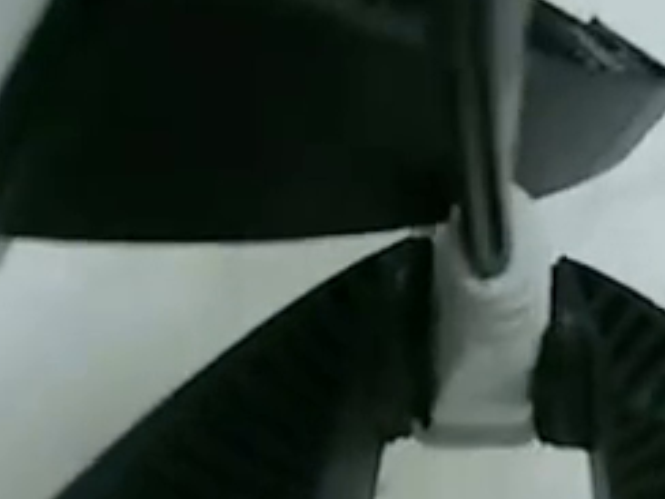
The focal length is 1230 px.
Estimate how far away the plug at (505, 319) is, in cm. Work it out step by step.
True span: about 1.1 cm
Endpoints: (437, 314), (546, 322)
Apparent span = sqrt((546 - 437)^2 + (322 - 314)^2) = 109 px
Depth = focal length * true span / apparent span = 1230 * 1.1 / 109 = 12.4 cm
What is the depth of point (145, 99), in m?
0.086
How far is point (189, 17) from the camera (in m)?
0.084
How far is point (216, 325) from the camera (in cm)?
21.6
